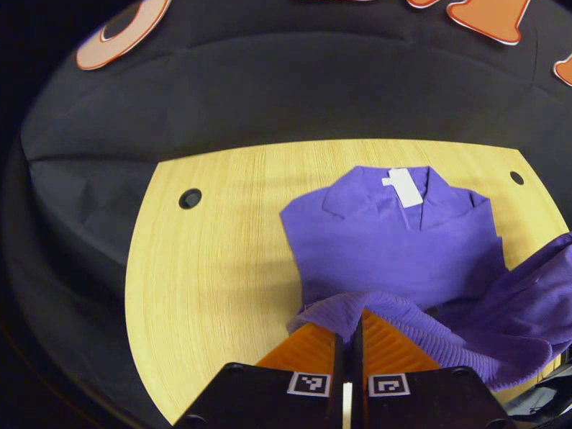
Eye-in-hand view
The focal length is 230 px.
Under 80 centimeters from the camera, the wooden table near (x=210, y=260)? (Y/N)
Y

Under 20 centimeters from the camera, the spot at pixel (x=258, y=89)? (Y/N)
N

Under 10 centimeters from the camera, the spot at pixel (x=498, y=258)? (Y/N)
N

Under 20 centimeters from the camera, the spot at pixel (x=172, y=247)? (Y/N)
N

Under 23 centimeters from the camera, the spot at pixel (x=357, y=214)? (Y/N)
N

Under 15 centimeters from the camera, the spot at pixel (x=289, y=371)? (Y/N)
Y

